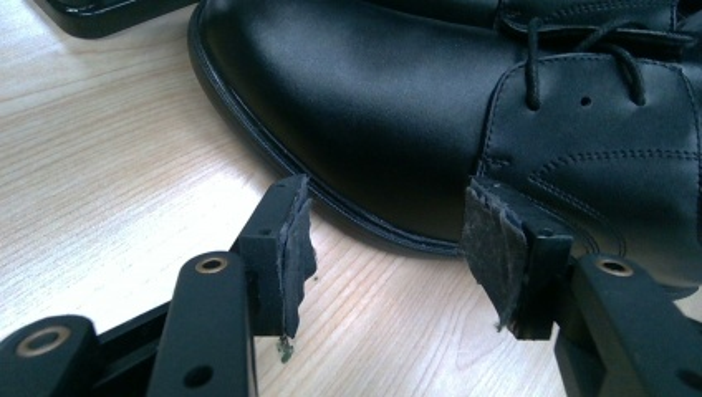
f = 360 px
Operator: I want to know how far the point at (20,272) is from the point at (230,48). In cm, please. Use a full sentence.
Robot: Between the point at (20,272) and the point at (230,48), the distance is 11.3cm.
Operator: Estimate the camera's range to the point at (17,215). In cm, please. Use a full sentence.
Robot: The point at (17,215) is at a depth of 13.0cm.
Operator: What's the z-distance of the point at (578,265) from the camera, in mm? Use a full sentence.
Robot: The estimated depth of the point at (578,265) from the camera is 70mm.
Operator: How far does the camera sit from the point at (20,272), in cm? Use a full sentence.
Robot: From where the picture was taken, the point at (20,272) is about 12.4cm away.
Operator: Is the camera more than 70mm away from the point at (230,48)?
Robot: yes
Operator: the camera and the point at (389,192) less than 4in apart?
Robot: no
